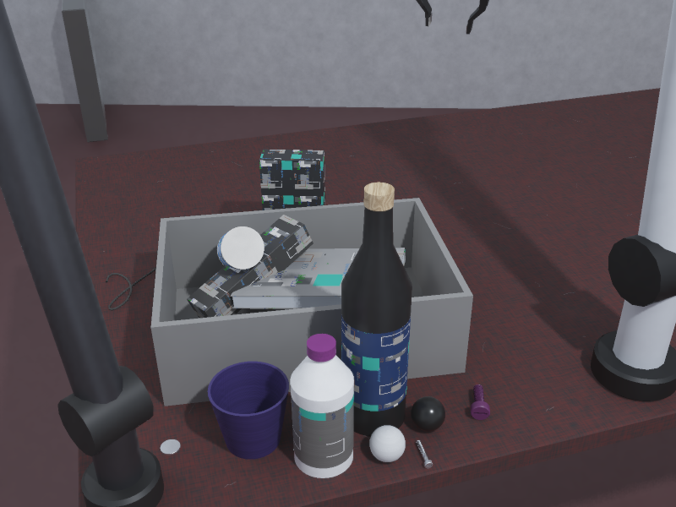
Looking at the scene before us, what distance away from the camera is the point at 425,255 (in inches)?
42.19

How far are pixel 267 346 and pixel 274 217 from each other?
0.839ft

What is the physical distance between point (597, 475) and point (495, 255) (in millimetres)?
998

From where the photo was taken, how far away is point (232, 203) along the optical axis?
1360mm

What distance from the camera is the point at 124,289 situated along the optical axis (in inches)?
44.24

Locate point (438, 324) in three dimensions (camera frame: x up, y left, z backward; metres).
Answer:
(-0.086, -0.123, -0.909)

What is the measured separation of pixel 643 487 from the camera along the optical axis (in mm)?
1877

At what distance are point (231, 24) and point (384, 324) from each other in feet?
11.502

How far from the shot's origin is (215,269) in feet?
3.648

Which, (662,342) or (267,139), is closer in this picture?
(662,342)

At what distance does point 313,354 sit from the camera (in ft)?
2.449

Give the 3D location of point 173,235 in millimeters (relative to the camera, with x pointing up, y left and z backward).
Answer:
(26, 237, -1071)

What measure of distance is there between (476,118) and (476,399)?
0.961 metres

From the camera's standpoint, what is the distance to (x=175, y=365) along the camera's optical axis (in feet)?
2.880

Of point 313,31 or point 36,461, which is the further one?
point 313,31

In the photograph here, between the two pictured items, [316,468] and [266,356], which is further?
[266,356]

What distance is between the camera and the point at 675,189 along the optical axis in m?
0.792
